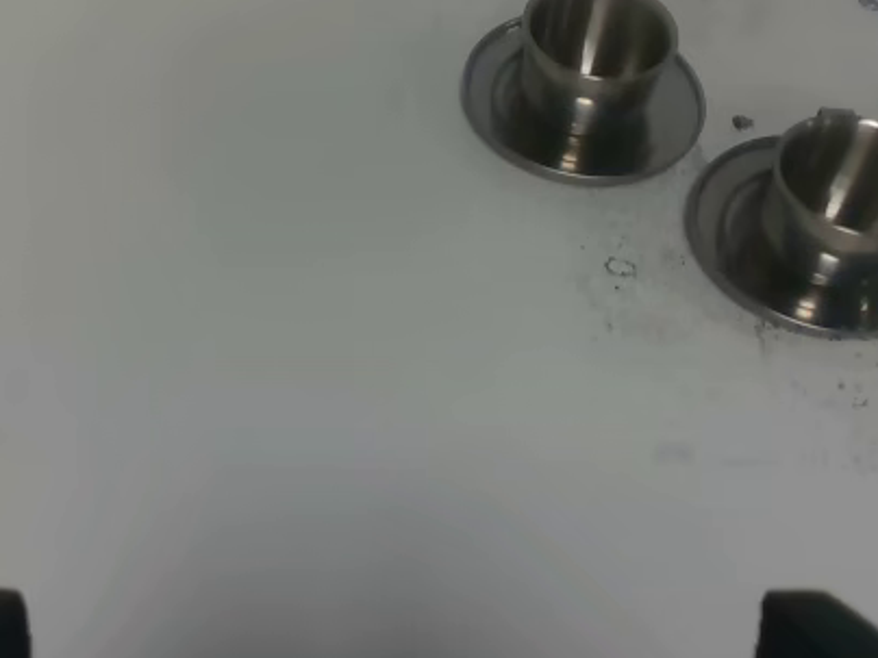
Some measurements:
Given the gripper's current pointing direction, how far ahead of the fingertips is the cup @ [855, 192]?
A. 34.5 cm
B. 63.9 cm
A.
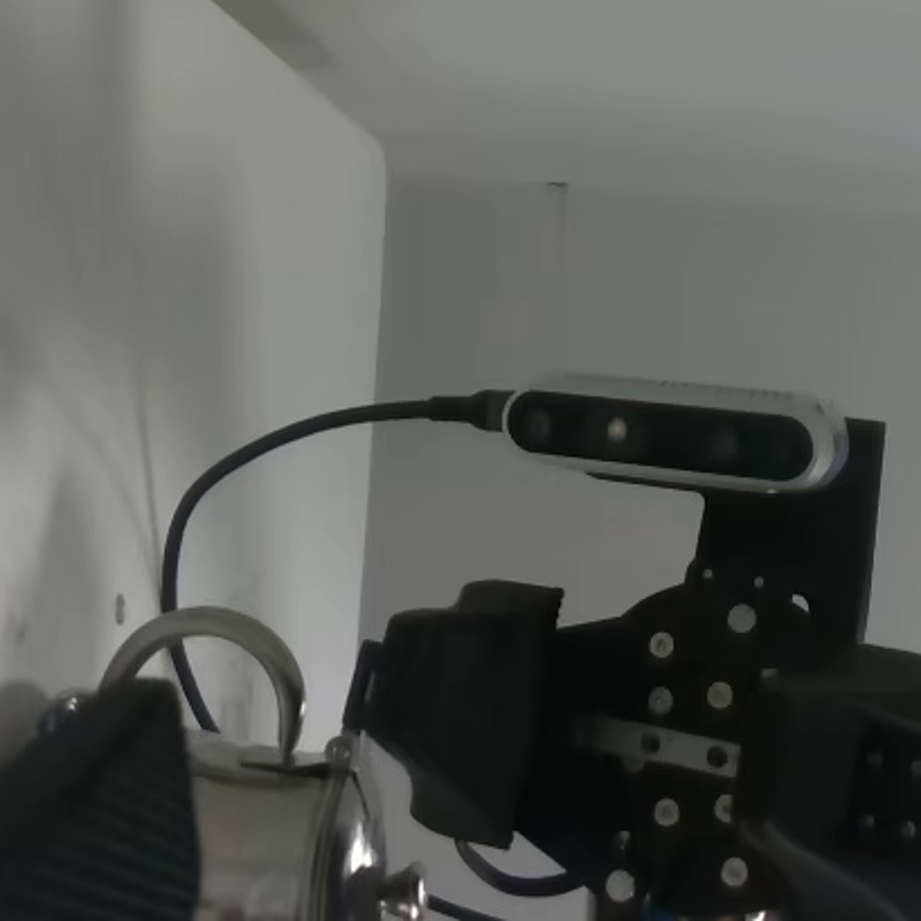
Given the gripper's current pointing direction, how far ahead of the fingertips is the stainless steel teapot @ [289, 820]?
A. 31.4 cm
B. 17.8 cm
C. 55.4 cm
B.
